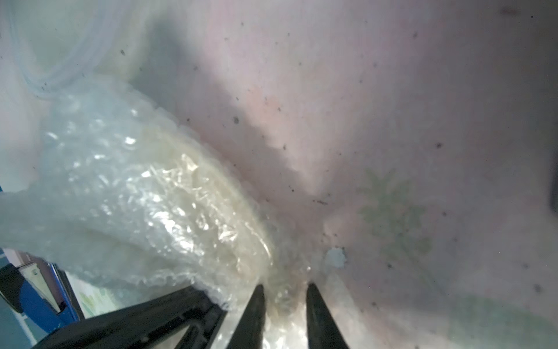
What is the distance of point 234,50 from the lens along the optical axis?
8.1cm

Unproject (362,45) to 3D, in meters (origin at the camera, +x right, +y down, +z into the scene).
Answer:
(0.027, -0.039, 0.063)

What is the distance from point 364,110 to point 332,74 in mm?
16

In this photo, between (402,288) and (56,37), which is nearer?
(402,288)

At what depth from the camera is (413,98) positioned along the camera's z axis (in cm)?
6.1

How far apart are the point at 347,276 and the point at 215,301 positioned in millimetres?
72

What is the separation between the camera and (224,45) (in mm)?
82

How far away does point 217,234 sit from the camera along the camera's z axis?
9.5 cm

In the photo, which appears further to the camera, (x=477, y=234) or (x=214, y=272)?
(x=214, y=272)

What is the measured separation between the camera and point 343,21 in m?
0.063

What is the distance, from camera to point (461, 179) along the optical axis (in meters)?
0.061

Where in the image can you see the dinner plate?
[229,205]

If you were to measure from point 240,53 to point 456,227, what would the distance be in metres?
0.099

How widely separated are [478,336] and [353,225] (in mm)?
57

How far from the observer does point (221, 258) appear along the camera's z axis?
0.098 meters

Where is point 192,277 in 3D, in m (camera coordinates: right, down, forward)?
(-0.046, 0.050, 0.104)

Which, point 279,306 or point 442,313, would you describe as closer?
point 442,313

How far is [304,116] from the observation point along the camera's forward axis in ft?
0.250
